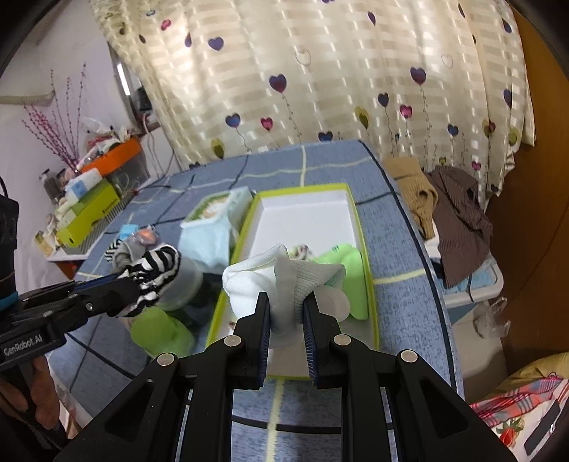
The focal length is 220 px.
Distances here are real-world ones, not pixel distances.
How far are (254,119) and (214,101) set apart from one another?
14.1cm

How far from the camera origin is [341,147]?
0.534 m

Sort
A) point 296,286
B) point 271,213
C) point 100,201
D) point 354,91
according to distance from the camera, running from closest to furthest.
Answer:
point 296,286 < point 271,213 < point 354,91 < point 100,201

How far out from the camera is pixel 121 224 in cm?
51.7

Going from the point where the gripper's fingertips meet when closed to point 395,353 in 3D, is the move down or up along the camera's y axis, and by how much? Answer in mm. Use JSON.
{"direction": "down", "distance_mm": 68}

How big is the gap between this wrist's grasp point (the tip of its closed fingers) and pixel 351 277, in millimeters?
115

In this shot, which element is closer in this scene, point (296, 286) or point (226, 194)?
point (296, 286)

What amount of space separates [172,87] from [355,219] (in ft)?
2.353

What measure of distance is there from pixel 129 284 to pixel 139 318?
0.328 ft

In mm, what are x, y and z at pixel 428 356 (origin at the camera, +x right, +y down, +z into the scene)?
(135, 107, 149)

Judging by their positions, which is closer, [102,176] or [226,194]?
[226,194]

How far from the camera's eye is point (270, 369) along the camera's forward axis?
18.3 cm

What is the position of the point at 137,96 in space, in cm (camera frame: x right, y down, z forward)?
(-61.1, -60.7, 61.1)

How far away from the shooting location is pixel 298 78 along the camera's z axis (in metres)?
0.508

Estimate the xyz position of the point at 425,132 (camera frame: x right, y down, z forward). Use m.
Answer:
(0.497, -0.384, 0.577)

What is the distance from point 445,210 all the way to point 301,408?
0.676 meters

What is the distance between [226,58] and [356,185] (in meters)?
0.545

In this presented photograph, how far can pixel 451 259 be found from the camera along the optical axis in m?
0.496

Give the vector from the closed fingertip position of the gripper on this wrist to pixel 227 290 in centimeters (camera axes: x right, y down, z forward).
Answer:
(-3.8, -0.5, 0.8)

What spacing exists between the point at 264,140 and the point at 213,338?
622 mm

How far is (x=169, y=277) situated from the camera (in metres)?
0.139

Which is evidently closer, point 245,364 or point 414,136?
point 245,364

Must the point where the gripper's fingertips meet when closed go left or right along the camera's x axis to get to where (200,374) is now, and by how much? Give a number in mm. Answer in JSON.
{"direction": "left", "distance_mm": 29}

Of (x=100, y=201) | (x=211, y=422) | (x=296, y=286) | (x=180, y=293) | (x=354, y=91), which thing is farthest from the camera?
(x=100, y=201)

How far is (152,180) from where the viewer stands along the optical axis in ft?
2.625

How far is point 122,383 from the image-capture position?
0.587ft

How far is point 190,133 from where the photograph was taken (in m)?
0.633
